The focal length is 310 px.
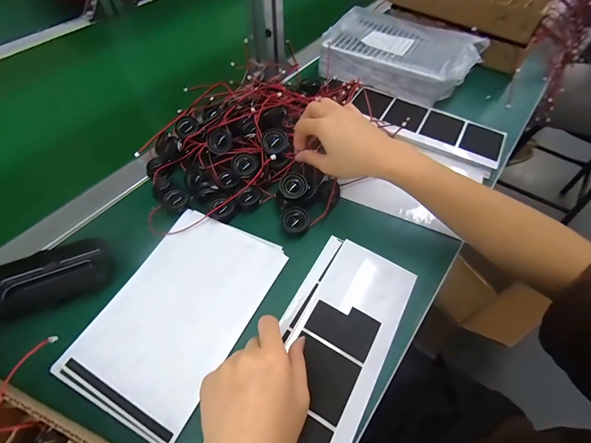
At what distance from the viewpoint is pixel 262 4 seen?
40.7cm

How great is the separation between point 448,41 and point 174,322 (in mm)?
525

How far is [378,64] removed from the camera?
0.446m

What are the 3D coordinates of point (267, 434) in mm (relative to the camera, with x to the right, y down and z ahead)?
(-17, 131, 188)

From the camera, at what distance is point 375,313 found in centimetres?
28.9

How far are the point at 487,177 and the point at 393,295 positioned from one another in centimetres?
21.9

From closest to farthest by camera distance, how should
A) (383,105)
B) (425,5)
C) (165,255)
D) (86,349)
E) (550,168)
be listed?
(86,349), (165,255), (383,105), (425,5), (550,168)

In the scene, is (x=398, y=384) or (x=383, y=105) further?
(x=383, y=105)

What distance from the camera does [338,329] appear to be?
28.1 cm

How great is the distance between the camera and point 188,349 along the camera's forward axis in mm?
280

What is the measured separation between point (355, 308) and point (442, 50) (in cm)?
39.6

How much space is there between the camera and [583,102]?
34.43 inches

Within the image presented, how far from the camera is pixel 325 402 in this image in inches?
9.80

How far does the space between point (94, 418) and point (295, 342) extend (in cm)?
16.5

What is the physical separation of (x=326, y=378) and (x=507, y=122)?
1.531ft

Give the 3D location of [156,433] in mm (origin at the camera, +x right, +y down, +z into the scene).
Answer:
(-106, 161, 232)

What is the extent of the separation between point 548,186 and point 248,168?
1.585 metres

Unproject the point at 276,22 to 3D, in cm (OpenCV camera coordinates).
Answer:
(-2.7, -28.2, 43.5)

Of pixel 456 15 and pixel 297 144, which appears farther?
pixel 456 15

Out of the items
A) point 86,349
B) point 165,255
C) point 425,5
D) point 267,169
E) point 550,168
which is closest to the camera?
point 86,349

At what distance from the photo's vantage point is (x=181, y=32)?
0.811m

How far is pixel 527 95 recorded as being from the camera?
504 mm
